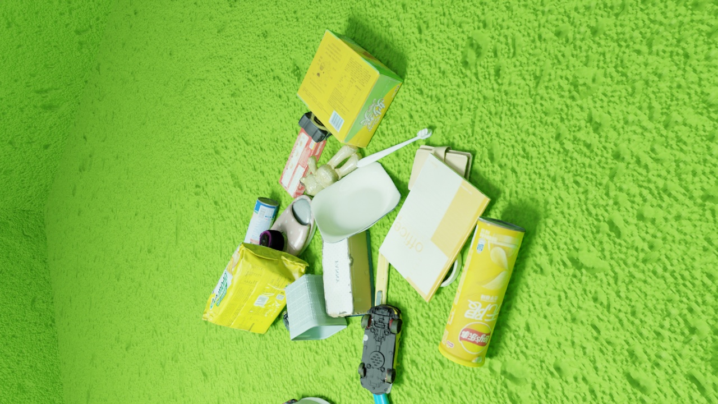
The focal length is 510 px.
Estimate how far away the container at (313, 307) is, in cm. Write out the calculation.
Endpoints: (313, 274), (313, 340)
True size: about 13.2 cm
Apparent size = 340 - 274 = 66 px
Depth = focal length * true size / apparent size = 510 * 13.2 / 66 = 102.0 cm
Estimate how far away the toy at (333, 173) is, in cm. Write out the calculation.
Endpoints: (300, 183), (357, 147)
True size: about 13.8 cm
Apparent size = sqrt((357 - 300)^2 + (183 - 147)^2) = 67 px
Depth = focal length * true size / apparent size = 510 * 13.8 / 67 = 105.0 cm
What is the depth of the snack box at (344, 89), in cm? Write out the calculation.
Endpoints: (367, 51), (324, 127)
True size: about 17.5 cm
Apparent size = sqrt((367 - 324)^2 + (127 - 51)^2) = 87 px
Depth = focal length * true size / apparent size = 510 * 17.5 / 87 = 102.6 cm
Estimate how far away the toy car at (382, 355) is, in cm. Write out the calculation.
Endpoints: (383, 304), (376, 394)
True size: about 16.1 cm
Apparent size = sqrt((383 - 376)^2 + (394 - 304)^2) = 90 px
Depth = focal length * true size / apparent size = 510 * 16.1 / 90 = 91.2 cm
